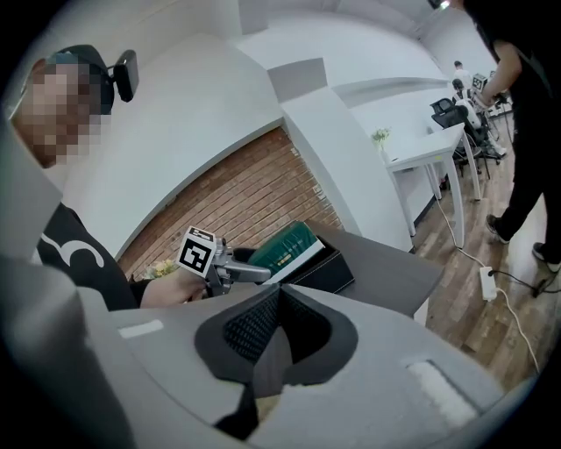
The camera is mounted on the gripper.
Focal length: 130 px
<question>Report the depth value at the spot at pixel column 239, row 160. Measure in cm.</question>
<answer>82</answer>
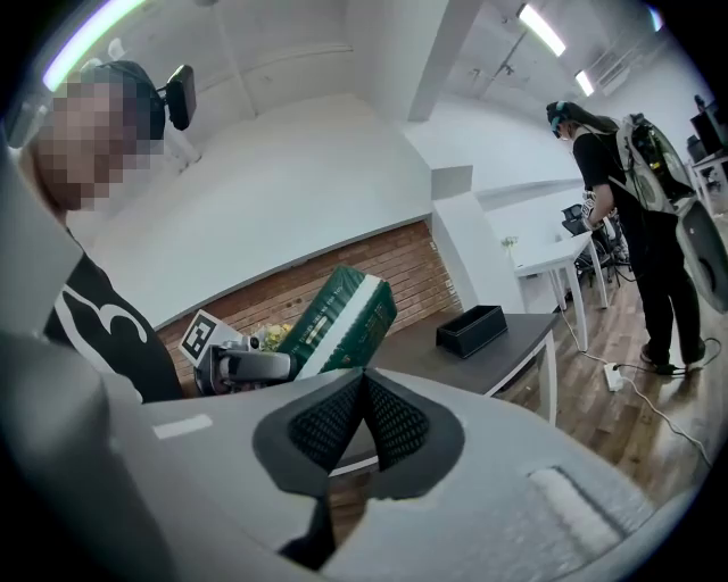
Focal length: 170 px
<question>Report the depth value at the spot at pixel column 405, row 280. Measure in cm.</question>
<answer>115</answer>
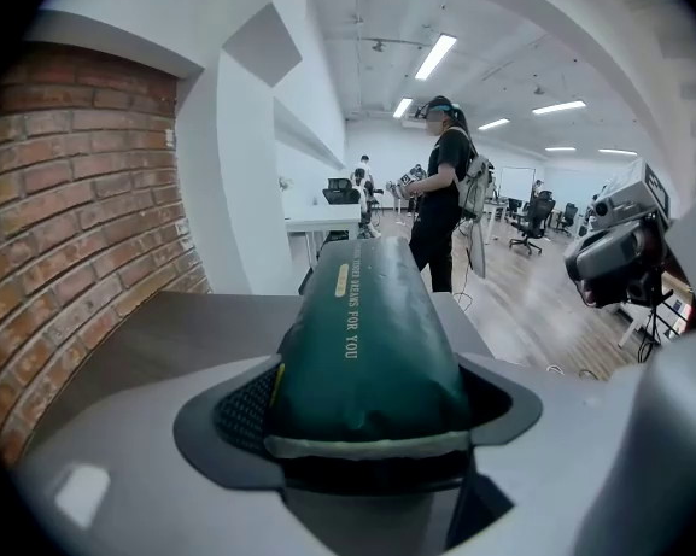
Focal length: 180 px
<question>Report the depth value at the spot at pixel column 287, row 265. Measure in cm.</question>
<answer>97</answer>
